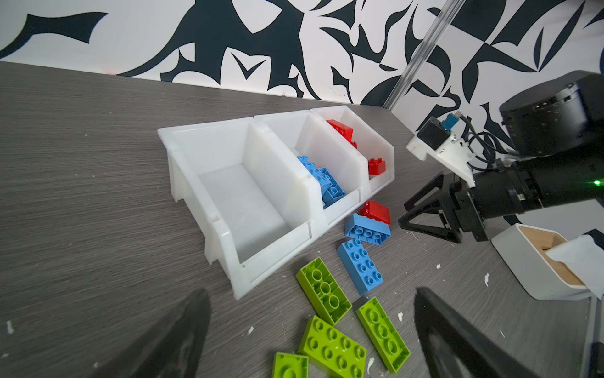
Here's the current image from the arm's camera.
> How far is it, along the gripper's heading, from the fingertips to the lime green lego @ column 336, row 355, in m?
0.052 meters
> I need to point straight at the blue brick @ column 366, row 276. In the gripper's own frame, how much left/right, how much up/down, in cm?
7.7 centimeters right, 14.5 centimeters down
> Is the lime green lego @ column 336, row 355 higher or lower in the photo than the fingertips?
lower
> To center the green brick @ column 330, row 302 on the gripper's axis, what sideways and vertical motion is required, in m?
0.026 meters right, 0.141 meters down
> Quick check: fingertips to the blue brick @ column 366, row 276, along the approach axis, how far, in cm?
13.5 centimeters
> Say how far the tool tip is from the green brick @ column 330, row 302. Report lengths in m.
0.174 meters
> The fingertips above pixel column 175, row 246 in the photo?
no
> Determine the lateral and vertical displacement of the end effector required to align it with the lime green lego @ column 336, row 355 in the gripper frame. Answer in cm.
2.8 centimeters right, 14.9 centimeters down
